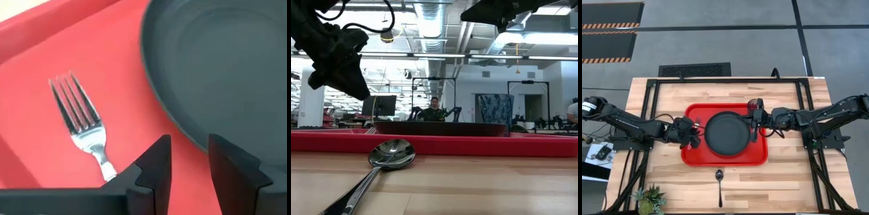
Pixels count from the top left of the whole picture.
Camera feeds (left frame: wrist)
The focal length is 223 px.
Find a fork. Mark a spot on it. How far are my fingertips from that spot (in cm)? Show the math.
Where the fingertips would meet: at (189, 144), depth ≈ 11.0 cm
Fork: at (79, 114), depth ≈ 19.1 cm
Ahead = object depth - fingertip depth = 19.1 - 11.0 = 8.1 cm
Right of the fingertips ≈ -8.8 cm
Down from the fingertips ≈ -1.2 cm
Total distance = sqrt(ahead^2 + right^2 + down^2) = sqrt(8.1^2 + (-8.8)^2 + (-1.2)^2) = 12.0 cm
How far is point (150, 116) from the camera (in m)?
0.204
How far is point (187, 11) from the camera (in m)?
0.251
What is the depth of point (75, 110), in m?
0.192
